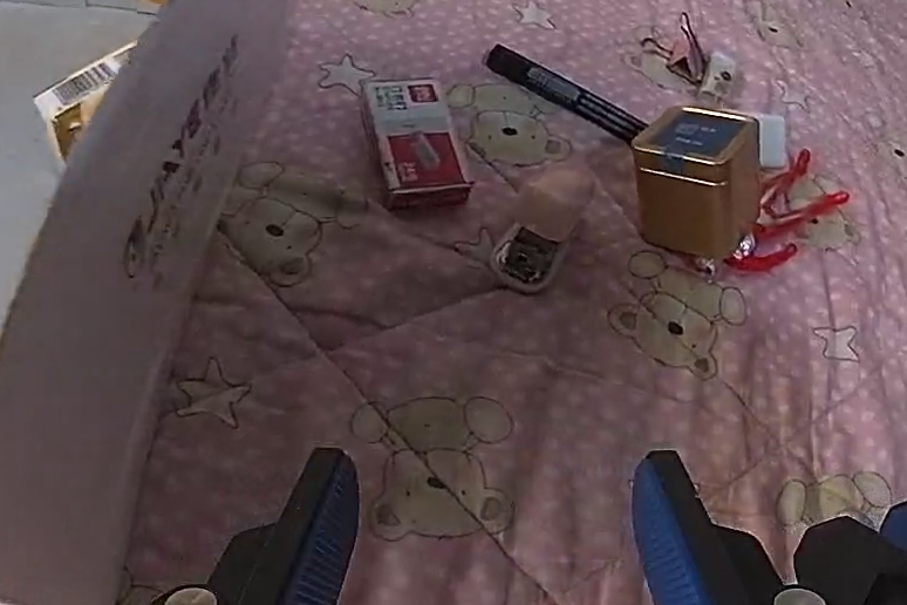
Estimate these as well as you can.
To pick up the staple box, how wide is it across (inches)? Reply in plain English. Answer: roughly 1.5 in
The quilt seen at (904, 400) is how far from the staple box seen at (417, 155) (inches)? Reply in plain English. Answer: The distance is about 10.4 in.
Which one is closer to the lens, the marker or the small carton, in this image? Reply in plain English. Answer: the small carton
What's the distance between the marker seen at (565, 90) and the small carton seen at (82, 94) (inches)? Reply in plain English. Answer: Best guess: 9.3 in.
